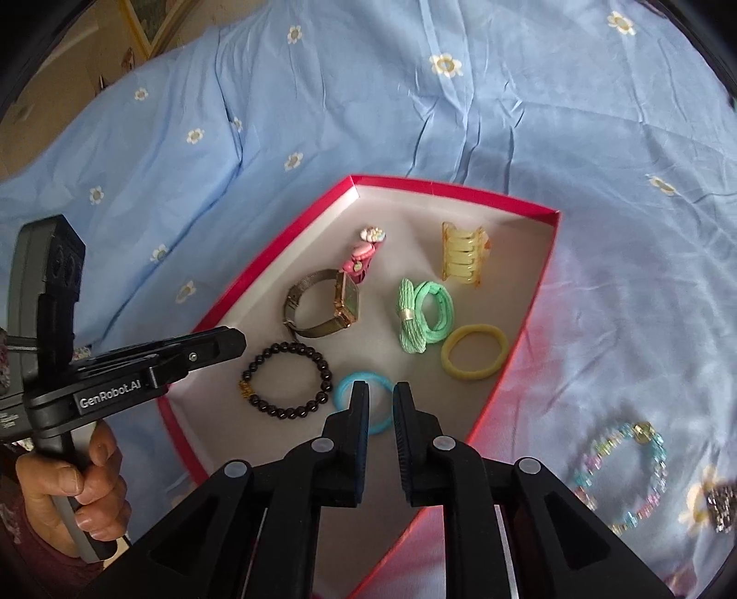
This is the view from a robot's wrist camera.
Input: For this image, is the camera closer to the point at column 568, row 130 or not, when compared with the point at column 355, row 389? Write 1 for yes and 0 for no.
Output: 0
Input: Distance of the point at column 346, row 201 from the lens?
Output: Close to 11.1 inches.
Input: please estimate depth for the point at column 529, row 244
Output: Estimated at 7.3 inches.
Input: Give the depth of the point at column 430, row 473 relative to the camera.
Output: Its depth is about 2.8 inches.
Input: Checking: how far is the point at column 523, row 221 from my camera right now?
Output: Roughly 7.6 inches from the viewpoint.
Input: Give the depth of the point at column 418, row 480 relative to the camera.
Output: Roughly 2.7 inches.
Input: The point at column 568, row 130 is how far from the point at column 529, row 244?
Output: Approximately 9.3 inches.
